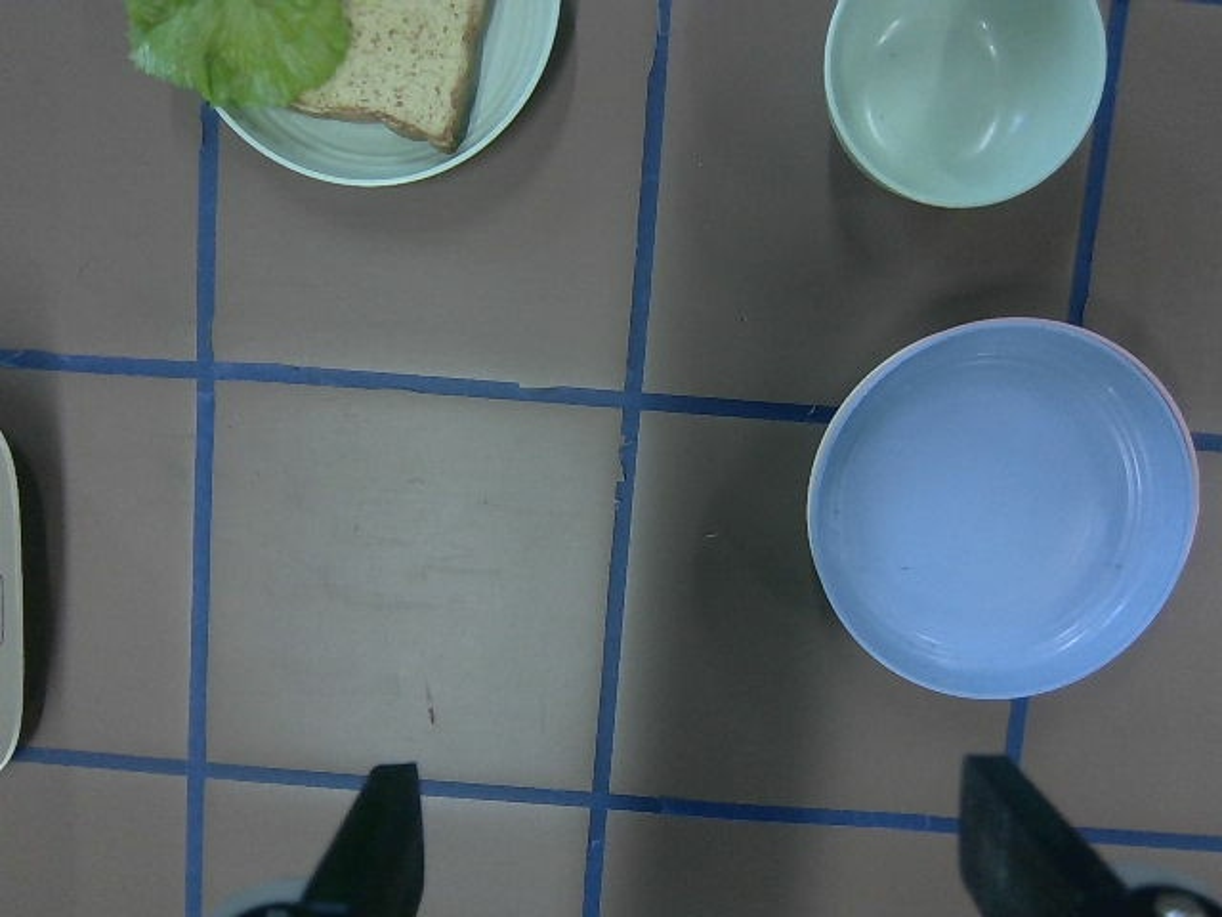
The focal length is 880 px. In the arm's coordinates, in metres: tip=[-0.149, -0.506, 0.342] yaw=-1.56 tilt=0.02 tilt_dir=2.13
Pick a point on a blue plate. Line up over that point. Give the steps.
Blue plate: pixel (1003, 497)
Going straight down, the gripper lands at: (646, 493)
Error right in the picture: about 0.202 m
Error up in the picture: about -0.004 m
Picture right, in the arm's axes = (cos(yaw), sin(yaw)) = (cos(-1.56), sin(-1.56)) = (0.011, -1.000)
Picture up, in the arm's axes = (-sin(yaw), cos(yaw)) = (1.000, 0.011)
Move = error right * picture right + error up * picture up = 0.202 * (0.011, -1.000) + (-0.004) * (1.000, 0.011) = (-0.002, -0.202) m
Goal = tip + move = (-0.149, -0.506) + (-0.002, -0.202) = (-0.151, -0.708) m
Distance to move = sqrt((-0.002)^2 + (-0.202)^2) = 0.202 m
Lined up already (within 0.02 m)? 0.202 >= 0.02, so no
